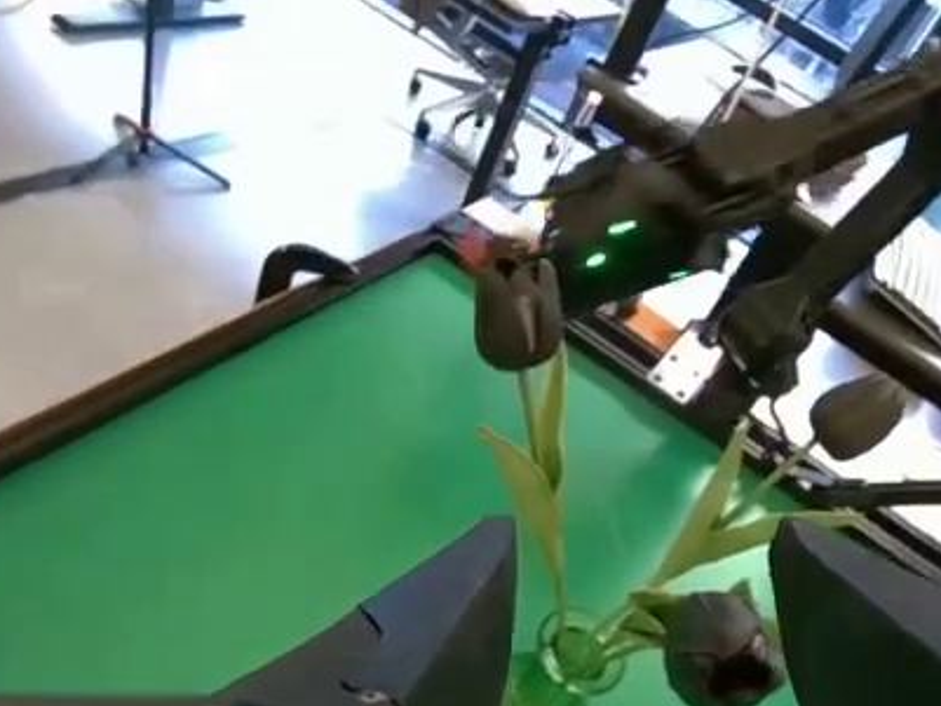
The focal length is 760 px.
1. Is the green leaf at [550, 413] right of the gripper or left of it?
Should be left.
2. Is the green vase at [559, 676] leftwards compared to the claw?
yes
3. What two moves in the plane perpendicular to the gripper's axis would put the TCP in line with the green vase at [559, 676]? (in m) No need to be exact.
Move 0.02m left and 0.20m down.
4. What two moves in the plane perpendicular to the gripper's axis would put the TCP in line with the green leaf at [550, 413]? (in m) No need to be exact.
It's 0.02m left and 0.06m down in the gripper's frame.
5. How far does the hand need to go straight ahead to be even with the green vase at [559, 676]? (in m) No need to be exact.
0.22m along the approach axis.
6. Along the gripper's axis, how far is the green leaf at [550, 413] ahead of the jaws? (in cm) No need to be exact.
22cm forward.
